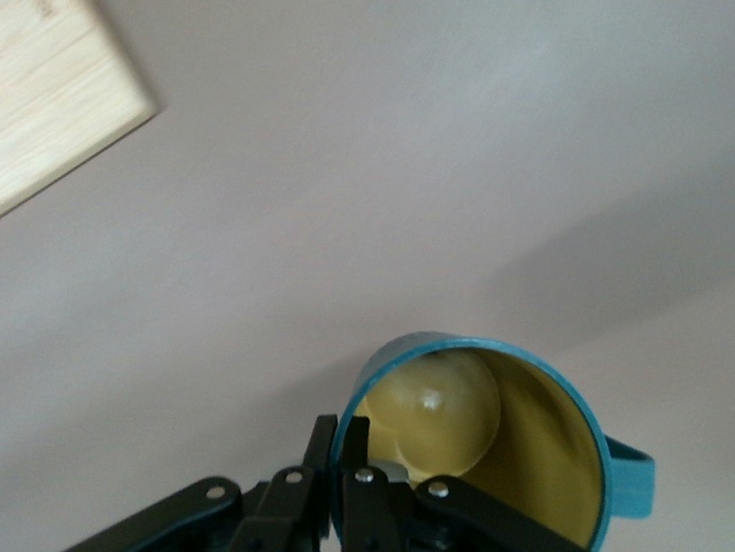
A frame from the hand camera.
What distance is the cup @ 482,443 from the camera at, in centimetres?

20.7 cm

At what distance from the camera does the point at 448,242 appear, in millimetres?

334 mm

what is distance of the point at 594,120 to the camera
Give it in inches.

12.4 in

